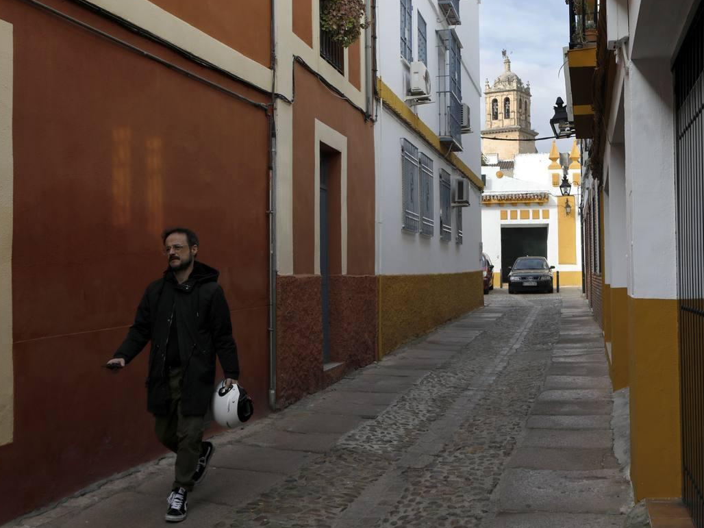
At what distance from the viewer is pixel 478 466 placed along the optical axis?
20.5 feet

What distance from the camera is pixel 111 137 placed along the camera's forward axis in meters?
5.81

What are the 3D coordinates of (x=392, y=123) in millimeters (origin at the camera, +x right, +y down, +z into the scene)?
(639, -2198, 13220)

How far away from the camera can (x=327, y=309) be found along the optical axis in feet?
34.3

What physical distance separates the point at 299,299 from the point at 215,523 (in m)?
4.06

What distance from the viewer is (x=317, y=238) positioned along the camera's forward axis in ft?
31.6

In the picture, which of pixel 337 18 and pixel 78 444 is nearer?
pixel 78 444

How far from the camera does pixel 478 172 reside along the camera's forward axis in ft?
74.0

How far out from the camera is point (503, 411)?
8287mm

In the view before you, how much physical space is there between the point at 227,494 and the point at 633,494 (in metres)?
2.57

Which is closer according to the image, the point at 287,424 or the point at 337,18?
the point at 287,424

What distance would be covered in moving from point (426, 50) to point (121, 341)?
37.2 ft

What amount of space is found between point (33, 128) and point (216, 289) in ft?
4.69

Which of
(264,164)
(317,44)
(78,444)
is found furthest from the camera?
(317,44)

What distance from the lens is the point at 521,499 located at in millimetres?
5260

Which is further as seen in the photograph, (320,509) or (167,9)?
(167,9)

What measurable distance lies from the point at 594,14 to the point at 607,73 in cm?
186

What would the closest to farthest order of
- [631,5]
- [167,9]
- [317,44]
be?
[631,5]
[167,9]
[317,44]

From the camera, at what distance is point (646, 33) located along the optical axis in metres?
4.46

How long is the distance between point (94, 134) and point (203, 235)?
1.61 m

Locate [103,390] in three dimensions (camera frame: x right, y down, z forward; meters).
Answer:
(-1.66, 0.85, 5.71)

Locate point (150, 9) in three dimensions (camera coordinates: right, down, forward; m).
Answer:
(-1.50, -1.89, 6.33)

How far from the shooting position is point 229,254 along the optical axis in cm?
749
